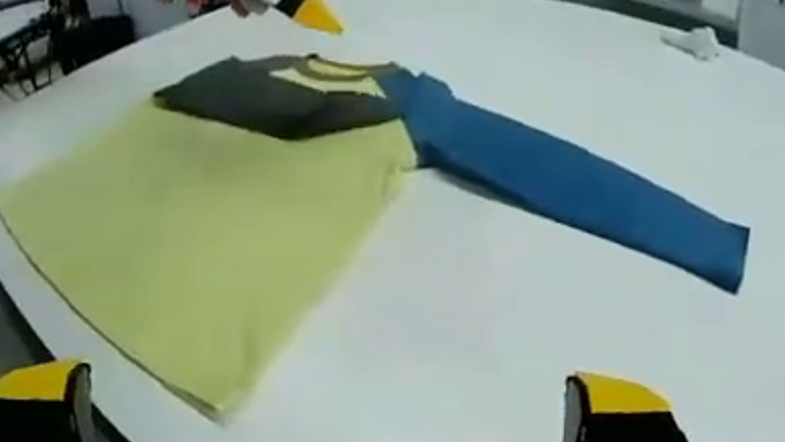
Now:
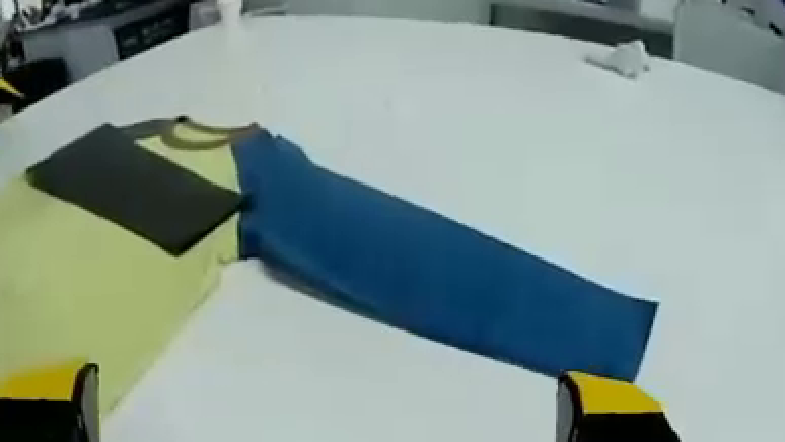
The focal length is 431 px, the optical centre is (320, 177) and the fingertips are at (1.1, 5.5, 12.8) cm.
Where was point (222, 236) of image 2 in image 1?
[394, 150]
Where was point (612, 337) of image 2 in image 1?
[720, 251]
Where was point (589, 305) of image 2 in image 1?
[700, 224]
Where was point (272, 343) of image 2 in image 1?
[468, 236]
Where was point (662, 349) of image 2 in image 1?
[755, 266]
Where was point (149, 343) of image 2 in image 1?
[343, 240]
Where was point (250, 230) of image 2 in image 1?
[424, 144]
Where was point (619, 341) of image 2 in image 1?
[725, 255]
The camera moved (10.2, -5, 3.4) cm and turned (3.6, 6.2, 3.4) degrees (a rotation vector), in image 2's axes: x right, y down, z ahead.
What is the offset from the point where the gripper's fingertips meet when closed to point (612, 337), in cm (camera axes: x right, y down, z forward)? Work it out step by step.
In image 1: (720, 251)
Lens distortion: too large to triangulate
Depth: about 21.5 cm
Right of the camera: about 18.7 cm
Down from the camera: about 10.2 cm
From the fingertips = (right, down, depth) - fingertips = (18.7, 10.2, 21.5) - (1.1, 5.5, 12.8) = (17.6, 4.7, 8.7) cm
Between the fingers? no
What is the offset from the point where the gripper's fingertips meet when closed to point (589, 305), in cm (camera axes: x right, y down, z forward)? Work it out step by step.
In image 1: (700, 224)
Lens distortion: too large to triangulate
Depth: about 24.2 cm
Right of the camera: about 18.2 cm
Down from the camera: about 8.6 cm
From the fingertips = (right, down, depth) - fingertips = (18.2, 8.6, 24.2) - (1.1, 5.5, 12.8) = (17.1, 3.1, 11.4) cm
Between the fingers? no
